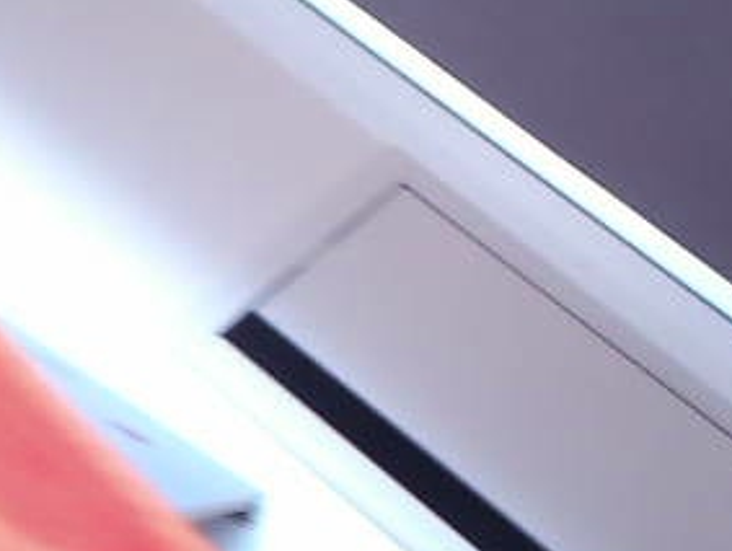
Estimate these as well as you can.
the depth at the point at (x=94, y=195)?
[1] 0.198m
[2] 0.107m
[3] 0.366m
[4] 0.679m

3

Depth to the point at (x=247, y=208), please.
[1] 0.676m
[2] 1.197m
[3] 0.381m

3

How far is the point at (x=469, y=133) away from the point at (x=161, y=262)?
[1] 0.067m
[2] 0.133m

2

depth from camera for the point at (x=262, y=213)
[1] 0.381m
[2] 0.682m
[3] 0.119m
[4] 0.213m

1

Please report the distance between the lens and the point at (x=580, y=91).
[1] 0.387m
[2] 0.255m
[3] 0.586m
[4] 0.168m

1

the point at (x=140, y=197) or the point at (x=469, y=133) nearer to camera
[1] the point at (x=469, y=133)
[2] the point at (x=140, y=197)

2

In this picture, how far from the camera is the point at (x=161, y=262)?
[1] 0.625m
[2] 0.206m
[3] 0.359m
[4] 1.087m

3

